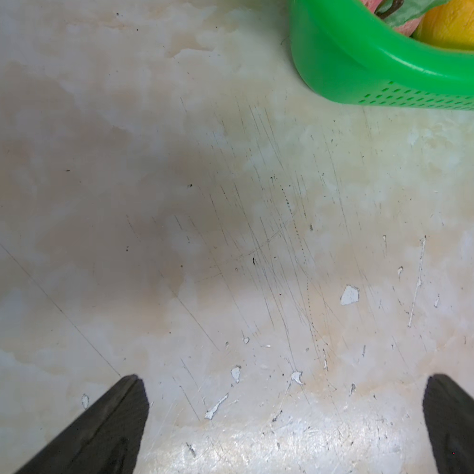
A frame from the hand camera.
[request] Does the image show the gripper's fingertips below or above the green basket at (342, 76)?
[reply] Below.
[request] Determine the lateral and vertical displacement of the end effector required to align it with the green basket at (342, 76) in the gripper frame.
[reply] 3.1 centimetres right and 7.5 centimetres up.
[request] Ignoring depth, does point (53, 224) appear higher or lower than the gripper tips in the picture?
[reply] Higher.
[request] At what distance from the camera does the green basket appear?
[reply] ~16.0 centimetres.
